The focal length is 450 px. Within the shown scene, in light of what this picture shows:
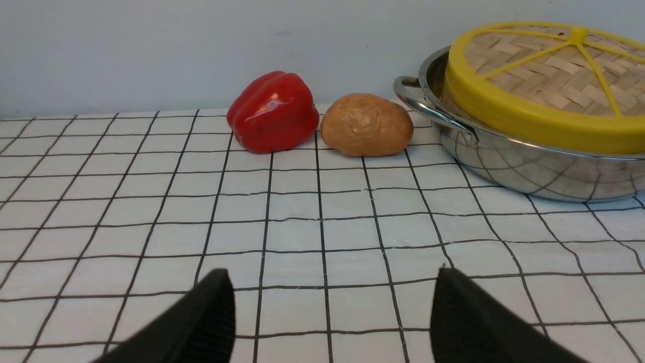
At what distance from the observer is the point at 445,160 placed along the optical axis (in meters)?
0.463

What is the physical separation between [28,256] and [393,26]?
16.86 inches

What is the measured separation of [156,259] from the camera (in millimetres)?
355

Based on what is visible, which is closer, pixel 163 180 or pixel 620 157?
pixel 620 157

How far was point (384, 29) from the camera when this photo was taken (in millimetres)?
528

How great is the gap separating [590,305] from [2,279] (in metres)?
0.424

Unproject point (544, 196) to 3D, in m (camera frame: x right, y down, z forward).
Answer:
(0.197, 0.008, 0.408)

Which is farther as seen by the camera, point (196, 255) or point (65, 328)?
point (196, 255)

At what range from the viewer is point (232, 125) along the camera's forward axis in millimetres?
467

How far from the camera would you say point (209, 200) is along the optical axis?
16.33 inches

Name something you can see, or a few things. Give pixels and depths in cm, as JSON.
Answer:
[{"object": "white tablecloth", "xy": [322, 232], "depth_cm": 37.8}, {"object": "pot", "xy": [503, 156], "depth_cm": 39.9}, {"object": "brown potato", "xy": [367, 125], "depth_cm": 43.3}, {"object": "red pepper", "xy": [273, 111], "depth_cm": 45.0}]

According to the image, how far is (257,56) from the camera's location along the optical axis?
0.534 m

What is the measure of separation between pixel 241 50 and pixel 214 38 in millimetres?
32

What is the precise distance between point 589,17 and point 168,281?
21.81 inches

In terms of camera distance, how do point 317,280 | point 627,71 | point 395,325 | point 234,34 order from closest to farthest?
point 395,325 → point 317,280 → point 627,71 → point 234,34

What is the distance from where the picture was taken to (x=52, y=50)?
20.09 inches

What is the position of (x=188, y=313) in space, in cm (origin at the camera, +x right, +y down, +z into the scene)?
(-2.7, 2.5, 9.1)

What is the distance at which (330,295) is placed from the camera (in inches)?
12.77
